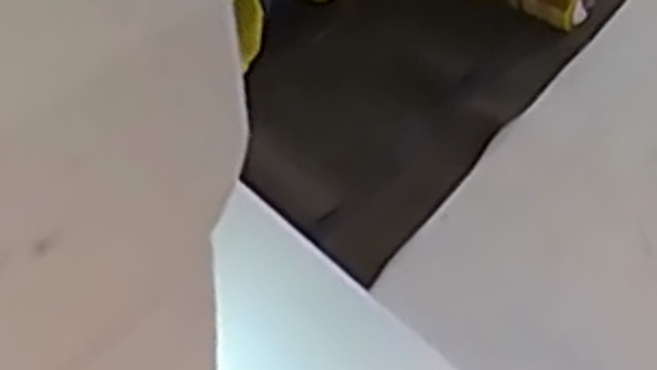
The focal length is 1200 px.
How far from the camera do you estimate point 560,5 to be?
18.70 inches

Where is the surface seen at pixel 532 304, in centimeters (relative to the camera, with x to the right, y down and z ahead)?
(6.9, 4.0, 41.2)

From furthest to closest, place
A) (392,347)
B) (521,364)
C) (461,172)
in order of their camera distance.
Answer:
(461,172)
(521,364)
(392,347)

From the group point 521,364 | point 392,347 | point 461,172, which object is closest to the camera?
point 392,347

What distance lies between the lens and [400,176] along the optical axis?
0.449m

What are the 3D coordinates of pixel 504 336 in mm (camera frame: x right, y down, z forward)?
(59, 51, 407)

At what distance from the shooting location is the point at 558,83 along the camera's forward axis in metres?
0.476

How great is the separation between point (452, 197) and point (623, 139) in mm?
68

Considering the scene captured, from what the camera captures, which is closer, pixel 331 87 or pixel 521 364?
pixel 521 364

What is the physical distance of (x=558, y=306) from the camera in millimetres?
411

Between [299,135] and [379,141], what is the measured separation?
0.032m

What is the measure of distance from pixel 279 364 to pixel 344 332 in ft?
0.058

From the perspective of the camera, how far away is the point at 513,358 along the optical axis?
0.403 metres

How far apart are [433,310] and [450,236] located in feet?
0.105

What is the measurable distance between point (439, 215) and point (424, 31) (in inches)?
3.33

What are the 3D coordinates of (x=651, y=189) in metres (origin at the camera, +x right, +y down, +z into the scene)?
(0.117, 0.001, 0.438)

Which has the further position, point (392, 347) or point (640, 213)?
point (640, 213)

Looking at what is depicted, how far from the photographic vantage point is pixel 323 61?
484 millimetres

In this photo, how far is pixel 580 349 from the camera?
0.400 meters

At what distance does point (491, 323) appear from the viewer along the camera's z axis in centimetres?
41.1

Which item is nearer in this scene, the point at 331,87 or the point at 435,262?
the point at 435,262

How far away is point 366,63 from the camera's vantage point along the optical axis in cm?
47.9

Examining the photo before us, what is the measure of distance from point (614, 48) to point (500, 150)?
0.068 metres
